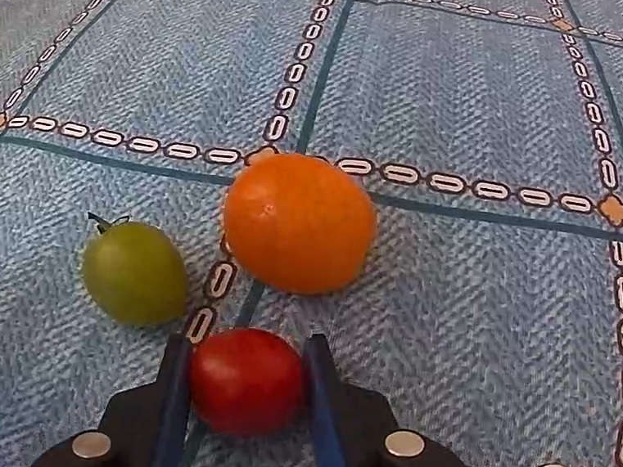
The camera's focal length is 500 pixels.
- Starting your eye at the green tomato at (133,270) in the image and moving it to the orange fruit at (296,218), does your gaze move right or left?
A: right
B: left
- A: right
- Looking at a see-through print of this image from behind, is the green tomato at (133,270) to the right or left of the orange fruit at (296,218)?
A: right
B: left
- A: right
